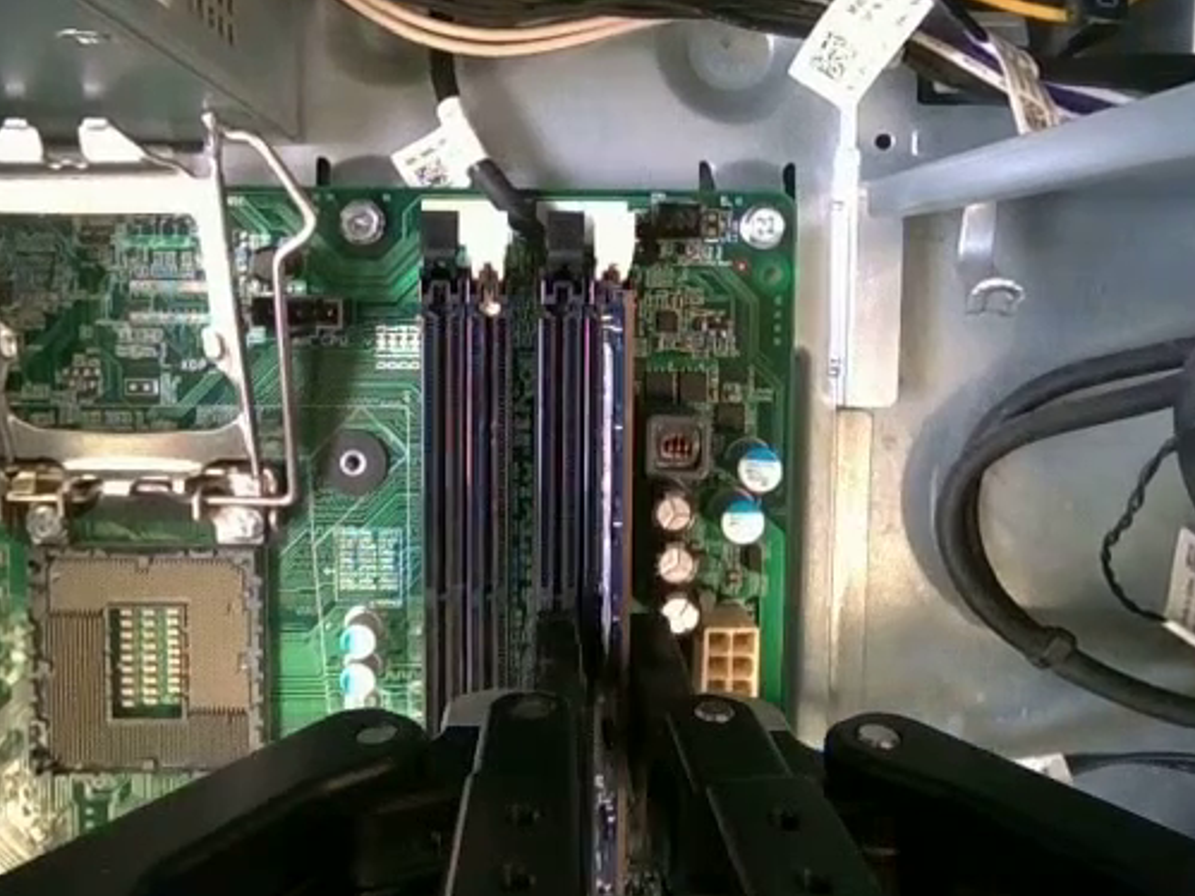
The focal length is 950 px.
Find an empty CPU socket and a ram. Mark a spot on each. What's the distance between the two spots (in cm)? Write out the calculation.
Empty CPU socket: at (149, 657), depth: about 17.2 cm
Ram: at (609, 485), depth: about 15.4 cm
Gap across the image: about 8.9 cm
Depth gap = 17.2 - 15.4 = 1.8 cm
Straight-line distance = sqrt(gap across the image^2 + depth gap^2) = sqrt(8.9^2 + 1.8^2) = 9.1 cm
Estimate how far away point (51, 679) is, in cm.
17.1
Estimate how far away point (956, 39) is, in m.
0.155
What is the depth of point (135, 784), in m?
0.175
